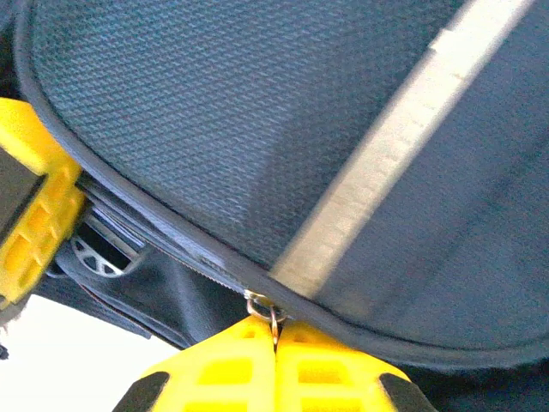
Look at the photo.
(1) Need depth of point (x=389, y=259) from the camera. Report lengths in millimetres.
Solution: I'd say 87mm.
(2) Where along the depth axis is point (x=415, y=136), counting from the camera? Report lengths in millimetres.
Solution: It's 83mm away.
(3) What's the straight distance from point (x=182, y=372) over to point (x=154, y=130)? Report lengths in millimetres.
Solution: Roughly 61mm.
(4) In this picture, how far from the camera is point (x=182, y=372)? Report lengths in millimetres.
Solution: Close to 70mm.
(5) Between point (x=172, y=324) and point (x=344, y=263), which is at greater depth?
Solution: Point (x=172, y=324) is the more distant one.
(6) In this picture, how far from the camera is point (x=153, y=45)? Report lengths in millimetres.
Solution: 92mm or so.
